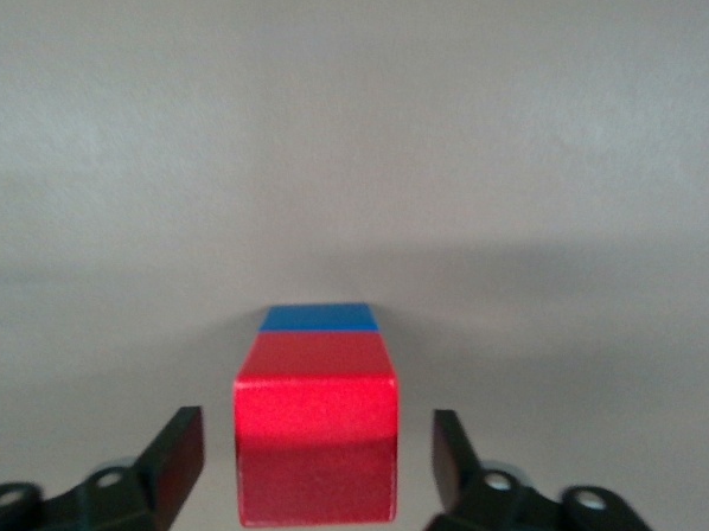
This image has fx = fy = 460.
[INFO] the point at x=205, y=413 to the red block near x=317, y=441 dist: 120 mm
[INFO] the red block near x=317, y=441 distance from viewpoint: 134 mm
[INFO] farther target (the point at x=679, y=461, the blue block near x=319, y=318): the point at x=679, y=461
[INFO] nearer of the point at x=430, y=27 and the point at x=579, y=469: the point at x=430, y=27
